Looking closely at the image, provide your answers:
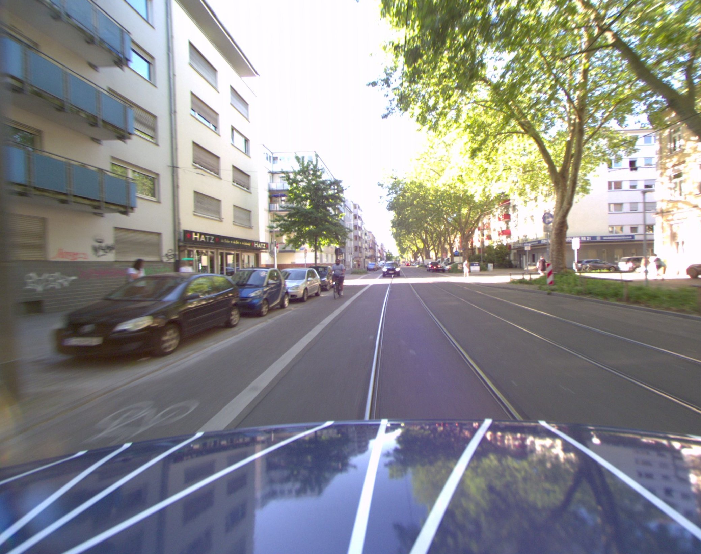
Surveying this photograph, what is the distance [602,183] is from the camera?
34.4 meters

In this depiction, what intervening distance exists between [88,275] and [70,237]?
1418mm

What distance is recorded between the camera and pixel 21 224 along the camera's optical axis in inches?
410

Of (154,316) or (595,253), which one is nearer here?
(154,316)

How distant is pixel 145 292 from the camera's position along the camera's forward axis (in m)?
6.74

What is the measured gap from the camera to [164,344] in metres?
6.05

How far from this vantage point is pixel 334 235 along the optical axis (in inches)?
1006

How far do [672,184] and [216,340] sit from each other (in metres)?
31.4

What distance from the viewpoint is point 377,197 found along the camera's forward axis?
149 ft

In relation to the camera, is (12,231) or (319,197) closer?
(12,231)

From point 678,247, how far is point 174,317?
3185 centimetres

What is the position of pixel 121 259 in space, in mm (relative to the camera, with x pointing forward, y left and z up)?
(13764, 9238, 767)

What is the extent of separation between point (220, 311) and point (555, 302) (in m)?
11.8

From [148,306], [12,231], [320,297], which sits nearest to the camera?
[148,306]

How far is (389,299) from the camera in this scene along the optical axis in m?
14.1

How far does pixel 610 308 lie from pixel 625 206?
36.4 meters

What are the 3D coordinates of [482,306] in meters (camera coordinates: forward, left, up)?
(10.98, -4.95, -1.08)

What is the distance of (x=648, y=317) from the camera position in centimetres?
821

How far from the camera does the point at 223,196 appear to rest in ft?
68.1

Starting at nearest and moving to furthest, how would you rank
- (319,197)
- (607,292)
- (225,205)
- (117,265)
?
1. (607,292)
2. (117,265)
3. (225,205)
4. (319,197)

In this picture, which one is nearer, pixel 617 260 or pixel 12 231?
pixel 12 231

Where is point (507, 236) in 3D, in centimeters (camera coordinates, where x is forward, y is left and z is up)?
(5486, -2997, 759)

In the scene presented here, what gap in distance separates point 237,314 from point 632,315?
11.4 meters
